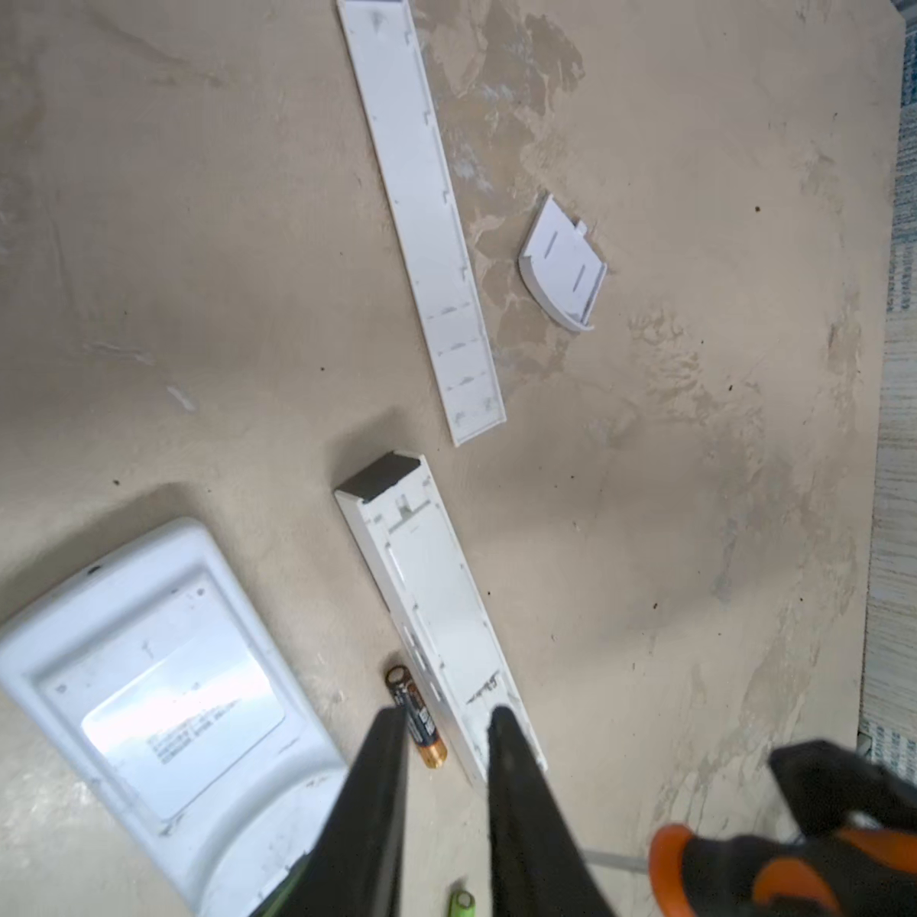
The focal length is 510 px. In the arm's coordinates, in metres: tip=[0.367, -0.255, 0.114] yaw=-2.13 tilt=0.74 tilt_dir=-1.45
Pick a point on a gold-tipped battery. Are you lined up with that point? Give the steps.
Gold-tipped battery: pixel (400, 679)
Going straight down, the gripper lands at: (270, 599)
Error right in the picture ≈ 0.046 m
Error up in the picture ≈ -0.036 m
Picture right, in the arm's axes = (cos(yaw), sin(yaw)) = (cos(-2.13), sin(-2.13)) = (-0.531, -0.848)
Picture up, in the arm's axes = (-sin(yaw), cos(yaw)) = (0.848, -0.531)
Move = error right · picture right + error up · picture up = 0.046 · (-0.531, -0.848) + (-0.036) · (0.848, -0.531) = (-0.055, -0.020) m
Target = tip + move = (0.367, -0.255) + (-0.055, -0.020) = (0.312, -0.275) m
Length of the move = √((-0.055)² + (-0.020)²) = 0.059 m
Lined up (within 0.02 m)? 0.059 ≥ 0.02, so no
